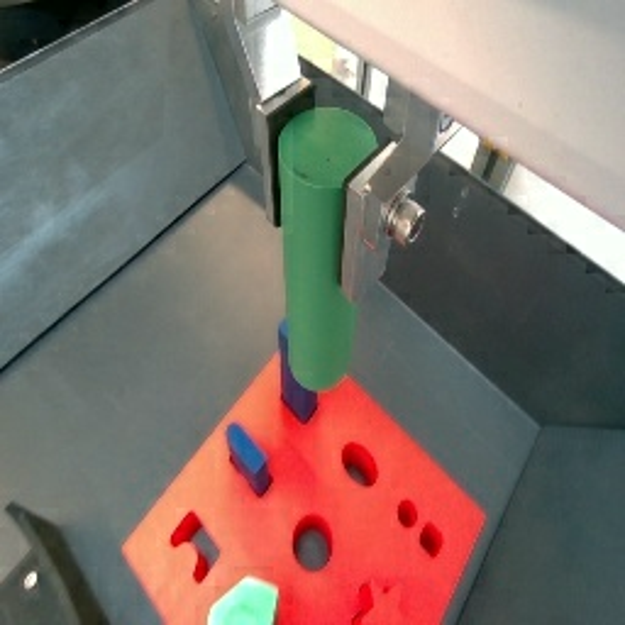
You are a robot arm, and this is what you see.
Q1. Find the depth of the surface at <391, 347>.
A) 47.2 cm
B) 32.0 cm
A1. A) 47.2 cm

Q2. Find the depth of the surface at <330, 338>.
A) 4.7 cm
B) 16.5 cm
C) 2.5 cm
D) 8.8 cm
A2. B) 16.5 cm

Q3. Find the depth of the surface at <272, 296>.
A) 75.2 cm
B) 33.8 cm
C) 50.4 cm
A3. C) 50.4 cm

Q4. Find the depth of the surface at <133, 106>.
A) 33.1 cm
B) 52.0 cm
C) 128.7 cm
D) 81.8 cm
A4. B) 52.0 cm

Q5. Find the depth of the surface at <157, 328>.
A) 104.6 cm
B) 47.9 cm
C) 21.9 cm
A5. B) 47.9 cm

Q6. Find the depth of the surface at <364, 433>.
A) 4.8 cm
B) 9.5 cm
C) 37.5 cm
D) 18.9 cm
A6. C) 37.5 cm

